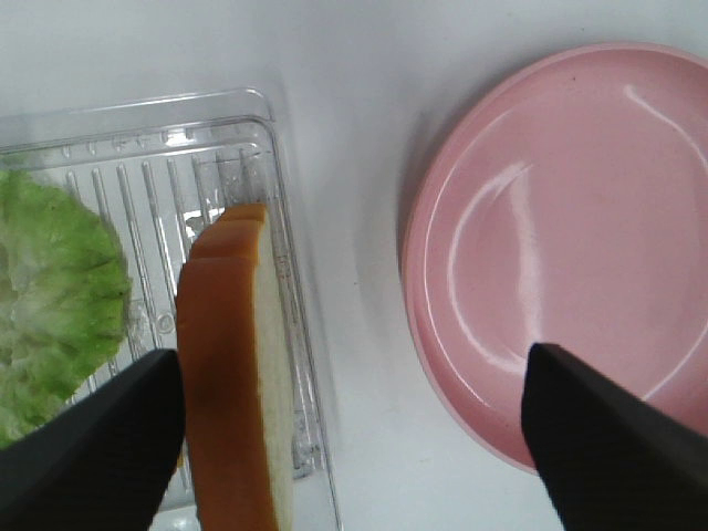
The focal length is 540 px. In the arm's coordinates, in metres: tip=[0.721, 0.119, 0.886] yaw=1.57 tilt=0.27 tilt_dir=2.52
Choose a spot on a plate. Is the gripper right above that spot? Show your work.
Plate: pixel (559, 221)
Where the gripper would land: (297, 261)
Error right in the picture: about 0.132 m
Error up in the picture: about 0.020 m
Picture right, in the arm's axes = (cos(yaw), sin(yaw)) = (cos(1.57), sin(1.57)) = (0.001, 1.000)
Picture up, in the arm's axes = (-sin(yaw), cos(yaw)) = (-1.000, 0.001)
Move = error right * picture right + error up * picture up = 0.132 * (0.001, 1.000) + 0.020 * (-1.000, 0.001) = (-0.020, 0.132) m
Target = tip + move = (0.721, 0.119) + (-0.020, 0.132) = (0.701, 0.251) m
Length of the move = sqrt((-0.020)^2 + 0.132^2) = 0.134 m
Lined up (within 0.02 m)? 0.134 >= 0.02, so no
